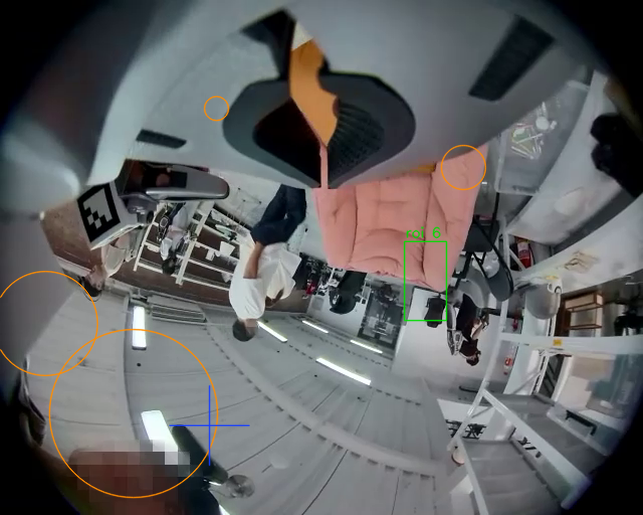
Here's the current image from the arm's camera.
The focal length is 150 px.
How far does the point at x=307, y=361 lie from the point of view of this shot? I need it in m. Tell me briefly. 3.49 m, roughly.
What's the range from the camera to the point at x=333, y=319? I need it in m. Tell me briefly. 5.16 m from the camera.
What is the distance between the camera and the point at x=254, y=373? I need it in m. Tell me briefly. Estimated at 2.08 m.
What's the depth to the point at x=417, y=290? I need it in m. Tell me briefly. 4.17 m, roughly.
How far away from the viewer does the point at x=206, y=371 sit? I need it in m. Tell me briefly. About 1.75 m.
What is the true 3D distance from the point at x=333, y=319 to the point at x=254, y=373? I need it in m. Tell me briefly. I'd say 3.43 m.
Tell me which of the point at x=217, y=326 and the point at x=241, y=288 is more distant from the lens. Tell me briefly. The point at x=217, y=326 sits farther back.
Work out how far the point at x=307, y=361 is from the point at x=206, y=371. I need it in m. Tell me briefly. They're about 2.43 m apart.
